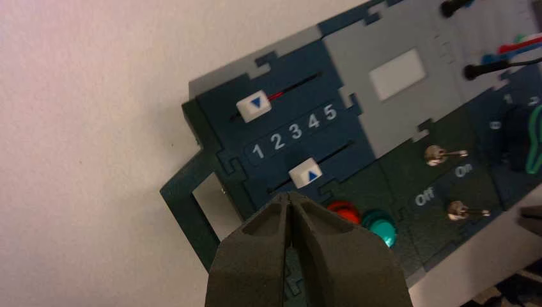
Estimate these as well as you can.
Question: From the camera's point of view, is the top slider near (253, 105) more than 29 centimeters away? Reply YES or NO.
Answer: NO

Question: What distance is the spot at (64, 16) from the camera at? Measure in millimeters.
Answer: That's 227 millimeters.

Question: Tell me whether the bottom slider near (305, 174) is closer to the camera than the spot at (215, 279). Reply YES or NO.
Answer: NO

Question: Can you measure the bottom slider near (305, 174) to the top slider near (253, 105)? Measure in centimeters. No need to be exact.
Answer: approx 6 centimeters

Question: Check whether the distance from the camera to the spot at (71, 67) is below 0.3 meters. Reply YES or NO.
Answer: YES

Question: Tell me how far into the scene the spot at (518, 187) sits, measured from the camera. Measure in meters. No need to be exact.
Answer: Around 0.25 meters.

